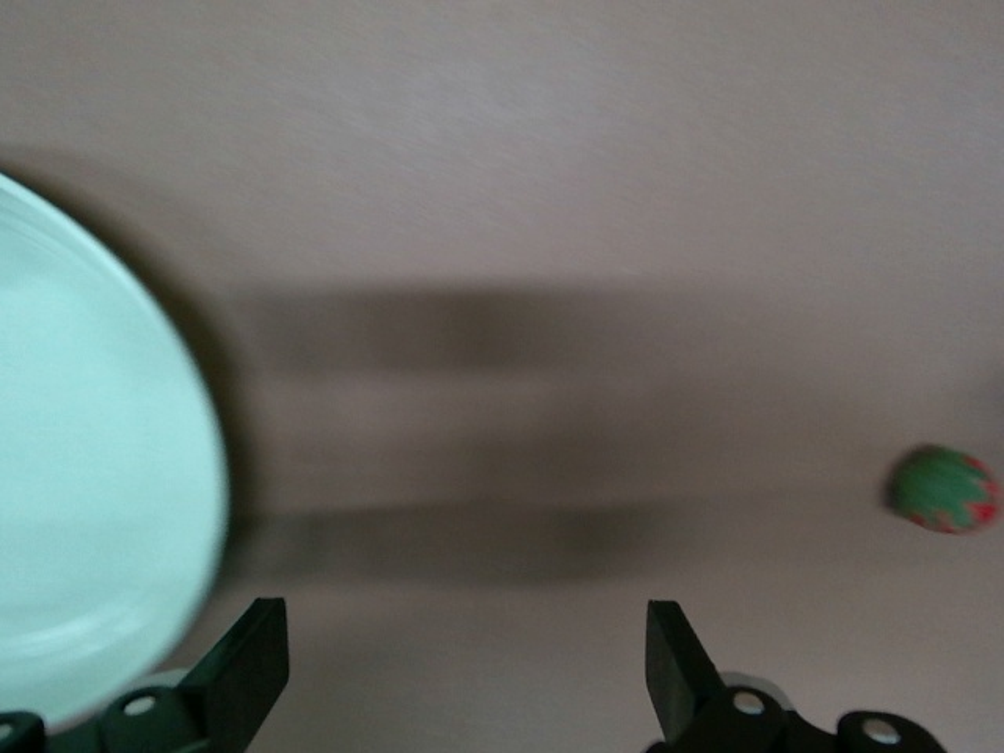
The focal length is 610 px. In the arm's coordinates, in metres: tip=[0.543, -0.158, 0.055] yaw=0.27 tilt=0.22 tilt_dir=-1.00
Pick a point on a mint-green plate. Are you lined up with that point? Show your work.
Mint-green plate: pixel (113, 469)
Going straight down, the gripper lands at: (467, 506)
Error right in the image ≈ -0.119 m
Error up in the image ≈ 0.024 m
Image right, in the arm's axes = (cos(yaw), sin(yaw)) = (cos(0.27), sin(0.27)) = (0.964, 0.267)
Image up, in the arm's axes = (-sin(yaw), cos(yaw)) = (-0.267, 0.964)
Move = error right × image right + error up × image up = -0.119 × (0.964, 0.267) + 0.024 × (-0.267, 0.964) = (-0.121, -0.009) m
New position = tip + move = (0.543, -0.158) + (-0.121, -0.009) = (0.422, -0.167) m
Distance to move = √((-0.121)² + (-0.009)²) = 0.121 m
Lined up (within 0.02 m)? 0.121 ≥ 0.02, so no
